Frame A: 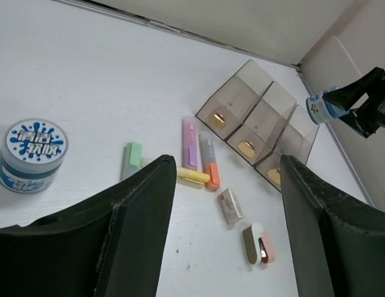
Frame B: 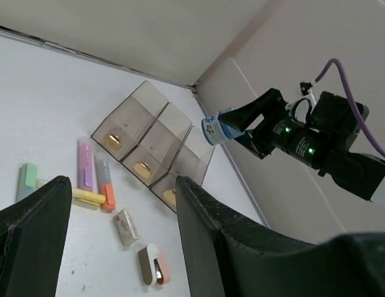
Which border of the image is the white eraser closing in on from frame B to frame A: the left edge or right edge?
right edge
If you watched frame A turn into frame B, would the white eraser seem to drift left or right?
left
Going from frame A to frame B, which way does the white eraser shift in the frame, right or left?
left
